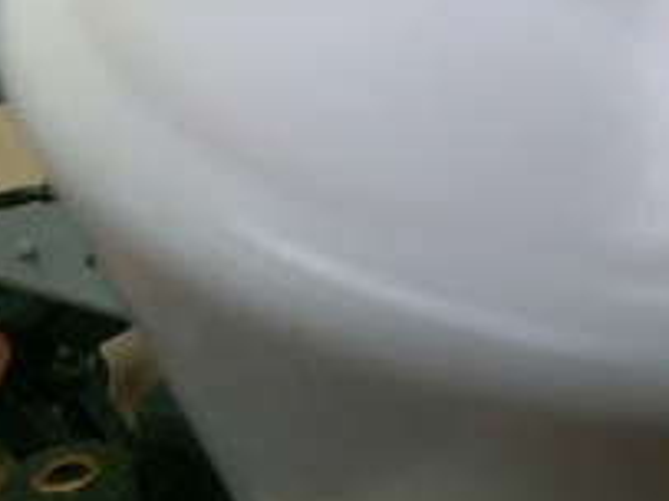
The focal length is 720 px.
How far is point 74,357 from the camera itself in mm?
338

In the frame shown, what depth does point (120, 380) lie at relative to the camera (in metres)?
0.389

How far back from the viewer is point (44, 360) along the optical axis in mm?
334

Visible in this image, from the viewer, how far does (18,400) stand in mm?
327

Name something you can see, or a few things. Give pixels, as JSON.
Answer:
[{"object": "container", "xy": [621, 294]}]

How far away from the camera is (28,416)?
1.073ft
